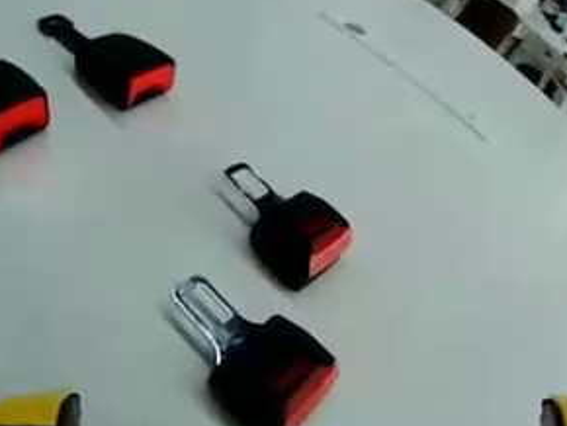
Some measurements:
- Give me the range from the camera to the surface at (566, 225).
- 45.8cm
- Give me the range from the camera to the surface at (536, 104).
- 81.3cm
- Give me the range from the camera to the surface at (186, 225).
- 23.4cm
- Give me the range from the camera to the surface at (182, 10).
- 40.5cm
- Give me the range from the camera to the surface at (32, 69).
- 26.4cm
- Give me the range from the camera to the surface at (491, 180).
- 43.2cm
